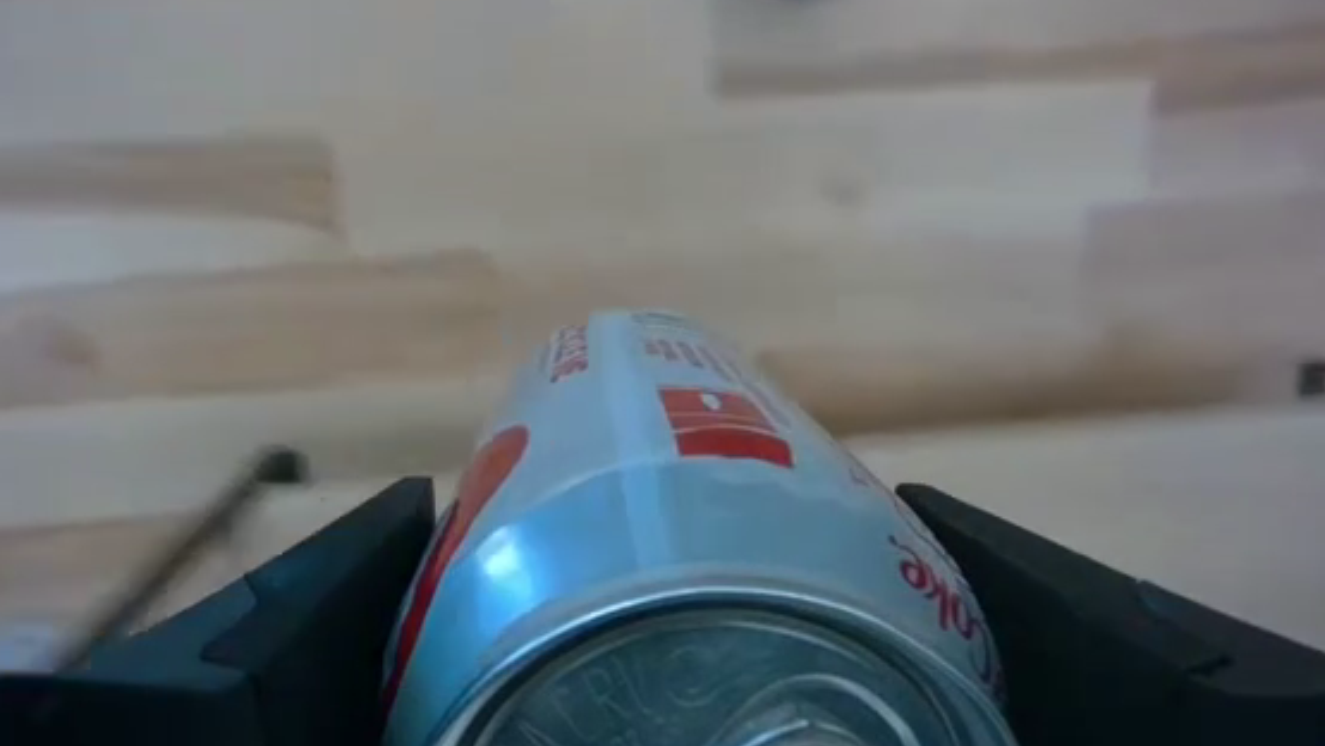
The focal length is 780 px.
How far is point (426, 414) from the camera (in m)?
0.284
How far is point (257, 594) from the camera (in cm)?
7.0
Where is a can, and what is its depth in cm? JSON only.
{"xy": [692, 634], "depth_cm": 6.3}
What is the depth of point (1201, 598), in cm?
27.1
